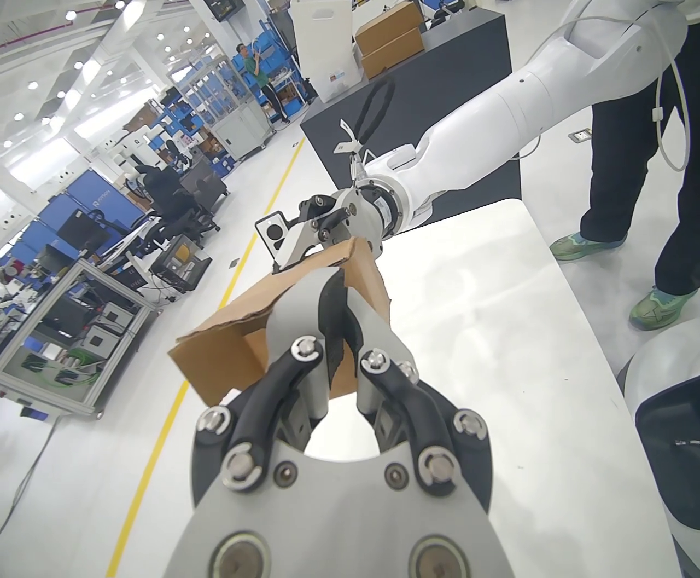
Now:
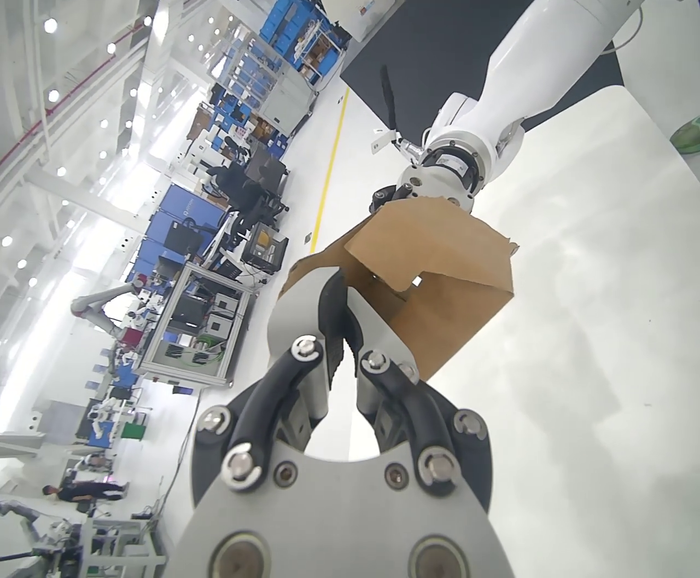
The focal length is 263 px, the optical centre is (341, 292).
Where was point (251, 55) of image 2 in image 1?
[218, 75]
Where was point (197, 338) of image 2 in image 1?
[68, 352]
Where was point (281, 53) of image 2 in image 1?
[248, 84]
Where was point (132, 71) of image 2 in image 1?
[85, 45]
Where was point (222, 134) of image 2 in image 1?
[164, 136]
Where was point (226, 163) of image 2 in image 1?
[161, 165]
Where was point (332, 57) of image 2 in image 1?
[295, 106]
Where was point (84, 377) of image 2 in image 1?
out of view
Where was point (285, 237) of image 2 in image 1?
[209, 257]
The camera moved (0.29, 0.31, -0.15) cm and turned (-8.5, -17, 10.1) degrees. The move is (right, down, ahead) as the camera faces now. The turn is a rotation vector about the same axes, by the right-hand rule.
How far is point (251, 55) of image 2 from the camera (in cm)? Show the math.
In image 1: (218, 75)
Lens distortion: too large to triangulate
Depth ~ 486.3 cm
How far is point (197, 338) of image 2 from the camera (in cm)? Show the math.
In image 1: (68, 352)
Lens distortion: too large to triangulate
Depth ~ 294.5 cm
